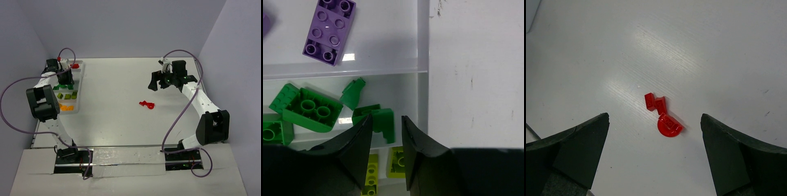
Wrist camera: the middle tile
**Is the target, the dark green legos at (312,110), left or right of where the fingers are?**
left

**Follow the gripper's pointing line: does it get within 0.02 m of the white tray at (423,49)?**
no

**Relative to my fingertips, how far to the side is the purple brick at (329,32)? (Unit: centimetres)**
5.5 cm left

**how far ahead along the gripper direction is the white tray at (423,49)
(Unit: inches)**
3.3 in

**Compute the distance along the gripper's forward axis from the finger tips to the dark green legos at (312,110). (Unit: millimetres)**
11 mm

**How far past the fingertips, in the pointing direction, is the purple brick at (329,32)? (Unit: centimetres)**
6.3 cm

